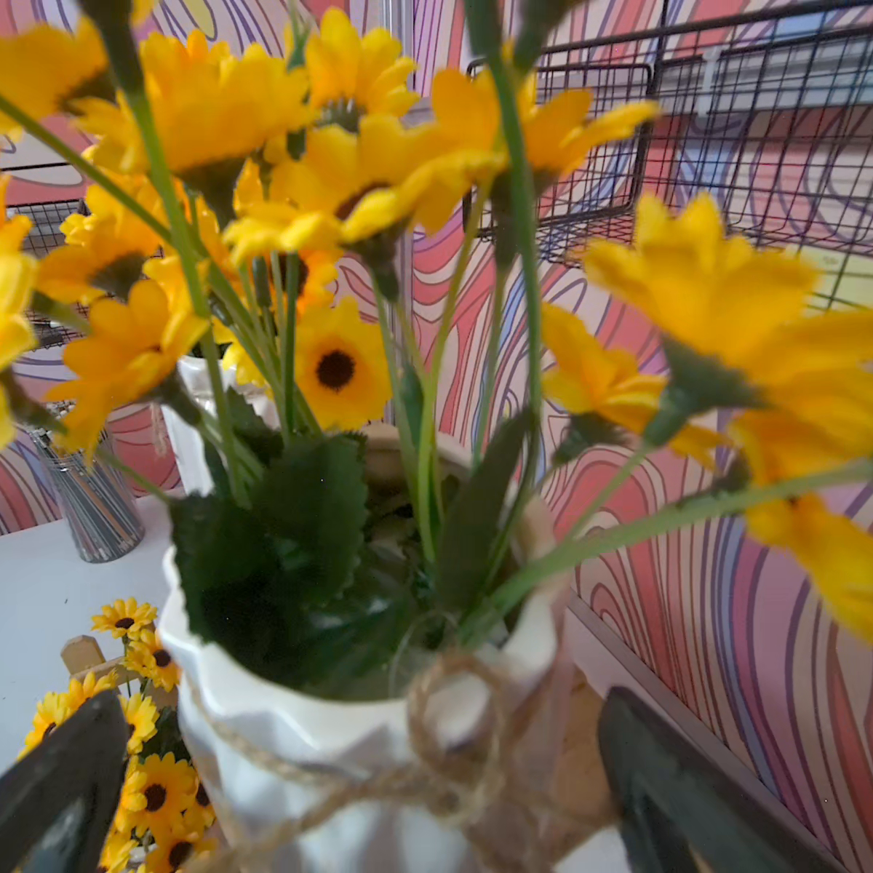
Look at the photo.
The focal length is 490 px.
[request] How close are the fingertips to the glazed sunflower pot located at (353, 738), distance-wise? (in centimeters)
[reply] Distance from the fingertips to the glazed sunflower pot located at (353, 738): 2.7 centimeters.
